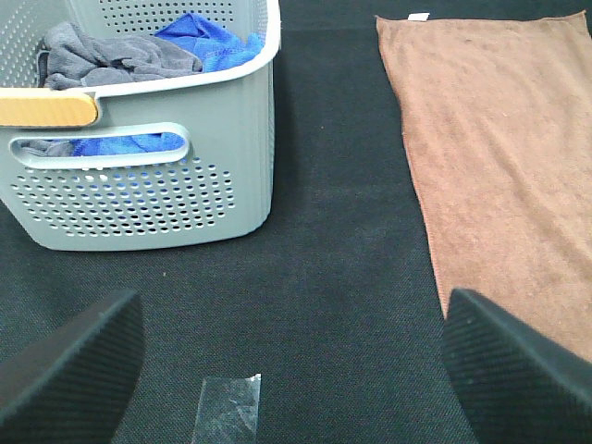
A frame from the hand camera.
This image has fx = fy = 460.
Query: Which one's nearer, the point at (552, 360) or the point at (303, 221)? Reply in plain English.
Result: Between the point at (552, 360) and the point at (303, 221), the lens is nearest to the point at (552, 360).
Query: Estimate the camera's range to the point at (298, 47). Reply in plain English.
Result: From the lens, the point at (298, 47) is about 66.5 cm away.
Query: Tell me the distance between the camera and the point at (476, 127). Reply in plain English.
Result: Looking through the camera, the point at (476, 127) is about 54.6 cm away.
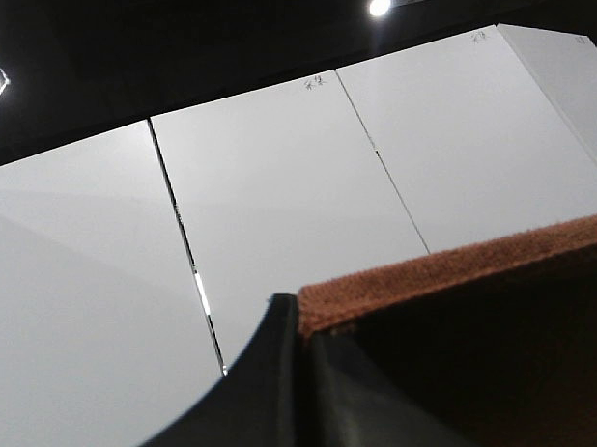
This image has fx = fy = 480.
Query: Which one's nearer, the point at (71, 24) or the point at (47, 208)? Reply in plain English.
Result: Between the point at (71, 24) and the point at (47, 208), the lens is nearest to the point at (47, 208).
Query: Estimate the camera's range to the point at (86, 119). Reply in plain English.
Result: From the lens, the point at (86, 119) is about 211.4 cm away.
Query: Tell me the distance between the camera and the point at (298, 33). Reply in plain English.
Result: Looking through the camera, the point at (298, 33) is about 225.9 cm away.
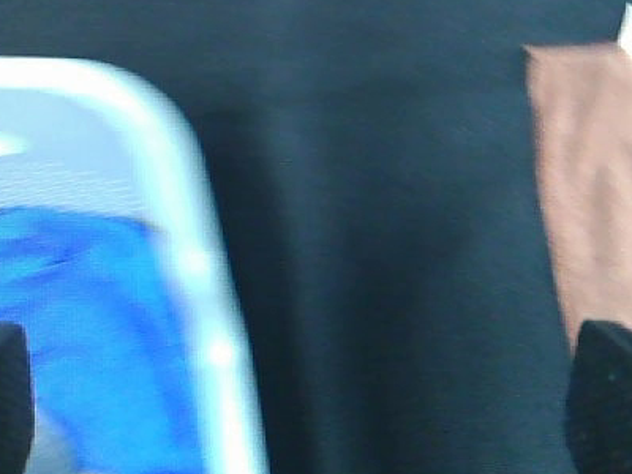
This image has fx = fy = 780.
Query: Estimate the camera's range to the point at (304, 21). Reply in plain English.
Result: From the lens, the point at (304, 21) is about 45.5 cm away.
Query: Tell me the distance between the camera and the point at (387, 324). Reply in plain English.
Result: Looking through the camera, the point at (387, 324) is about 42.1 cm away.
